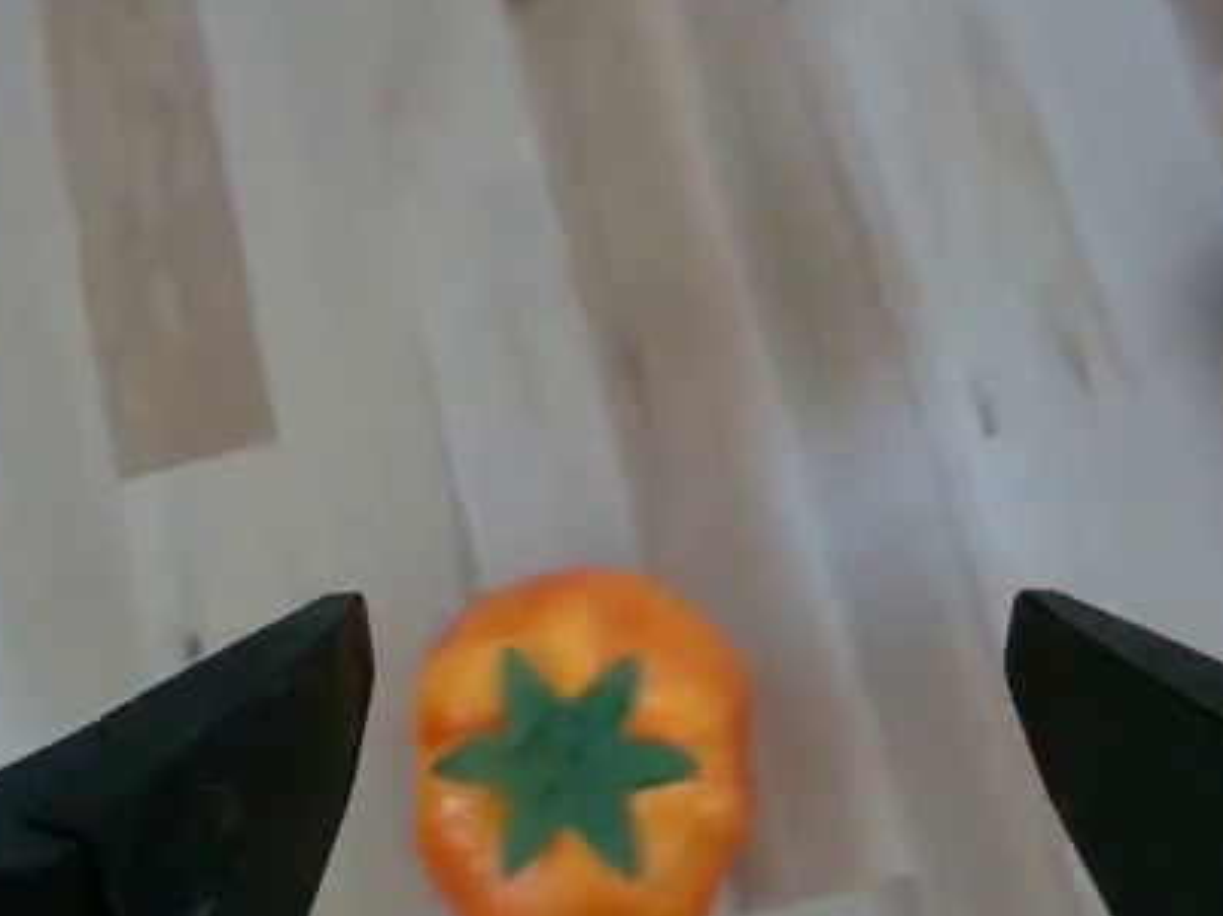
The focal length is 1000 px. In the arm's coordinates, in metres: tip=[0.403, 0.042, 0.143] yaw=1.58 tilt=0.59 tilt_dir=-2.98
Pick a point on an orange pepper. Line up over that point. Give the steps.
Orange pepper: at (582, 756)
Spot straight below the gripper: (699, 663)
Offset right in the picture ~ -0.022 m
Offset up in the picture ~ -0.018 m
Picture right, in the arm's axes = (cos(yaw), sin(yaw)) = (cos(1.58), sin(1.58)) = (-0.009, 1.000)
Picture up, in the arm's axes = (-sin(yaw), cos(yaw)) = (-1.000, -0.009)
Move = offset right * picture right + offset up * picture up = -0.022 * (-0.009, 1.000) + (-0.018) * (-1.000, -0.009) = (0.018, -0.022) m
Target = tip + move = (0.403, 0.042) + (0.018, -0.022) = (0.421, 0.020) m
Distance to move = sqrt(0.018**2 + (-0.022)**2) = 0.028 m
Lined up before moving (within 0.02 m)? 0.028 >= 0.02, so no
